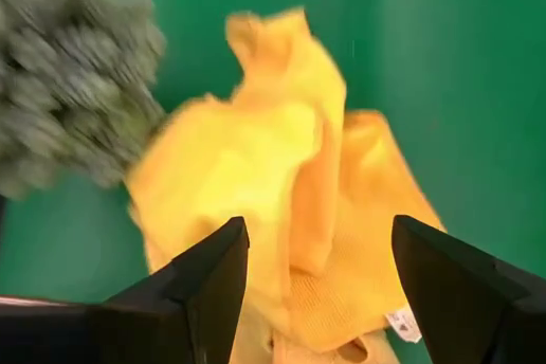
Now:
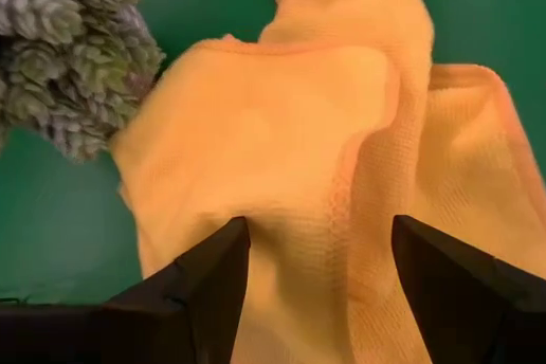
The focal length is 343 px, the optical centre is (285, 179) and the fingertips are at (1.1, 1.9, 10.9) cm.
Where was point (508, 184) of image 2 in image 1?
[397, 191]
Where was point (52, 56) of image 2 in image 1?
[97, 117]
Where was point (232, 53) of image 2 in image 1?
[213, 111]
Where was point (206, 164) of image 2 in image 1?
[195, 184]
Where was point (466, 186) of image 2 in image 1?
[370, 193]
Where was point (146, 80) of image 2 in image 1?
[152, 128]
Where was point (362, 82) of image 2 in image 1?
[296, 124]
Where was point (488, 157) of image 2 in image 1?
[382, 173]
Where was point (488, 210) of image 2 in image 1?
[387, 208]
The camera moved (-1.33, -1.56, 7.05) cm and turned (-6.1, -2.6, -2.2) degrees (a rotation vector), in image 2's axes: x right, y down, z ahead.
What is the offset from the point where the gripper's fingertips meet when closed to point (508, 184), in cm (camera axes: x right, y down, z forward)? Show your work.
Same point in image 1: (397, 191)
Lens distortion: small
With the camera's turn undone = (397, 191) rotated by (6.1, 2.6, 2.2) degrees = (415, 159)
Shift in x = 415 − 508 = -93 px
Pixels from centre = 415 − 285 = 130 px
Depth = (focal length × move right − pixels from centre × move ahead) / shift = (343 × (-1.33) − 130 × 7.05) / (-93) = (-456.19 − 916.5) / (-93) = -1372.69 / (-93) = 14.8 cm
Right of the camera = (x − centre x) × depth / focal length = (508 − 285) × 14.8 / 343 = 9.6 cm
Down from the camera = (y − centre y) × depth / focal length = (184 − 179) × 14.8 / 343 = 0.2 cm
From the fingertips = (right, down, depth) − fingertips = (9.6, 0.2, 14.8) − (1.1, 1.9, 10.9) = (8.5, -1.7, 3.9) cm
Between the fingers? no
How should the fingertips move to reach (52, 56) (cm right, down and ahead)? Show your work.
Same point in image 1: (97, 117)
Lens distortion: small
With the camera's turn undone = (97, 117) rotated by (6.1, 2.6, 2.2) degrees = (115, 73)
Shift in x = 115 − 52 = 63 px
Pixels from centre = 115 − 285 = -170 px
Depth = (focal length × move right − pixels from centre × move ahead) / shift = (343 × (-1.33) − (-170) × 7.05) / 63 = (-456.19 − (-1198.5)) / 63 = 742.31 / 63 = 11.8 cm
Right of the camera = (x − centre x) × depth / focal length = (52 − 285) × 11.8 / 343 = -8.0 cm
Down from the camera = (y − centre y) × depth / focal length = (56 − 179) × 11.8 / 343 = -4.2 cm
From the fingertips = (right, down, depth) − fingertips = (-8.0, -4.2, 11.8) − (1.1, 1.9, 10.9) = (-9.1, -6.1, 0.9) cm
Between the fingers? no
